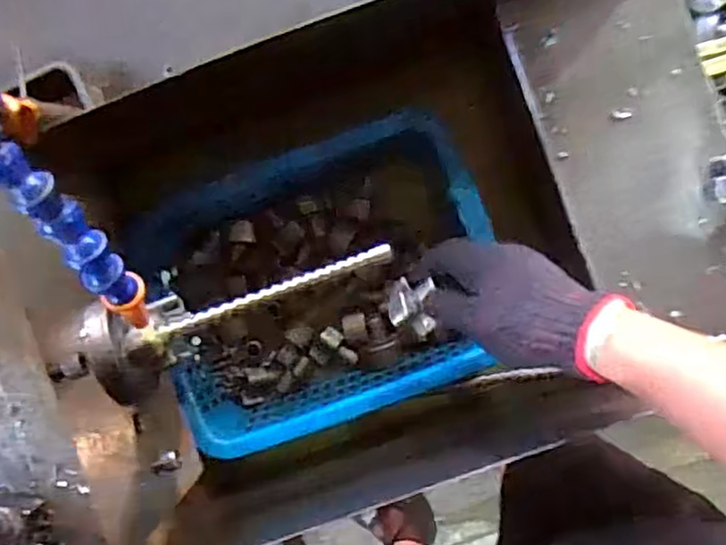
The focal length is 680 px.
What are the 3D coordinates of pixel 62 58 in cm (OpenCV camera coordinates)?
(-52.1, -37.1, 117.7)

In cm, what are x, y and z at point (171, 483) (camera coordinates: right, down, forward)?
(-14.7, 16.3, 52.3)

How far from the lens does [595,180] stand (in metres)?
0.581

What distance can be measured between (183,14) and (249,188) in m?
0.694

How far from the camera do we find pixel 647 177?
579 mm

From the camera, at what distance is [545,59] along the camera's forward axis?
57.6 centimetres

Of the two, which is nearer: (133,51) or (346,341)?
(346,341)

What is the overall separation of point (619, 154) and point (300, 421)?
14.83 inches

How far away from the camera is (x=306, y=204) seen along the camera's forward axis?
69.6cm

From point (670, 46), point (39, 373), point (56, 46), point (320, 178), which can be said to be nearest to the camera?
point (39, 373)

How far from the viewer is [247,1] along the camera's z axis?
1.255 m

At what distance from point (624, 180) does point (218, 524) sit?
485mm

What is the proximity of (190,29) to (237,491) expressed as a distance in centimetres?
89.5

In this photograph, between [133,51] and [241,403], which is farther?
[133,51]

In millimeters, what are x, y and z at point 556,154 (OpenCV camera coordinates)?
(166, -101, 580)

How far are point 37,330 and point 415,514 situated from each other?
1.011 m

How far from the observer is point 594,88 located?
22.56 inches

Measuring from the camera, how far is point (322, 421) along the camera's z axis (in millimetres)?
640

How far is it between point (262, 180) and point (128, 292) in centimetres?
30.9

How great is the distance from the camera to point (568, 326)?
17.90 inches

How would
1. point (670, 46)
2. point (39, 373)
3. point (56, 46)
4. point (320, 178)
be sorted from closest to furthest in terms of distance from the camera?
point (39, 373) → point (670, 46) → point (320, 178) → point (56, 46)

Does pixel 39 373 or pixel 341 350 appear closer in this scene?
pixel 39 373

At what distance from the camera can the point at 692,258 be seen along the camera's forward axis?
0.581 meters
